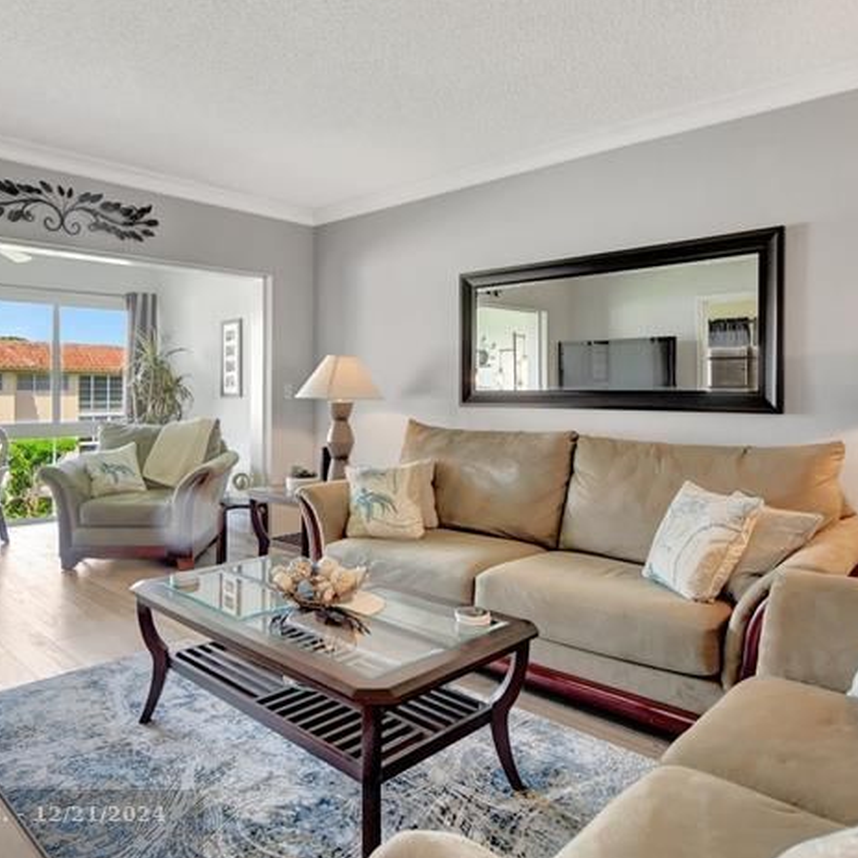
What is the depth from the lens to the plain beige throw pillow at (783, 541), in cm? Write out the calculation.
Edge pixels: (732, 578), (823, 517)
Physical size parallel to the image plane ≈ 39.0 cm
Apparent size = √((823 − 732)² + (578 − 517)²) = 110 px
Focal length ≈ 700 px
Depth = focal length × physical size ÷ apparent size = 700 × 39.0 ÷ 110 = 248.2 cm
